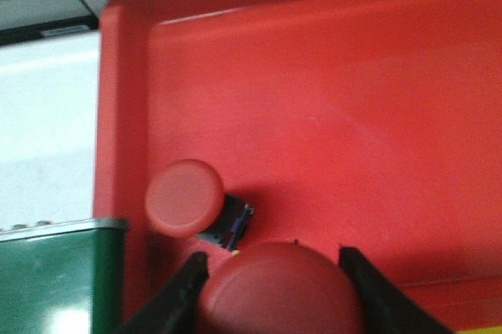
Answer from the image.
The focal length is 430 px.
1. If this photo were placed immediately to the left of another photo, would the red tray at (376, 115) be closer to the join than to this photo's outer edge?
yes
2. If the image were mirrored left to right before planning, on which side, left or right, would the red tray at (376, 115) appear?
left
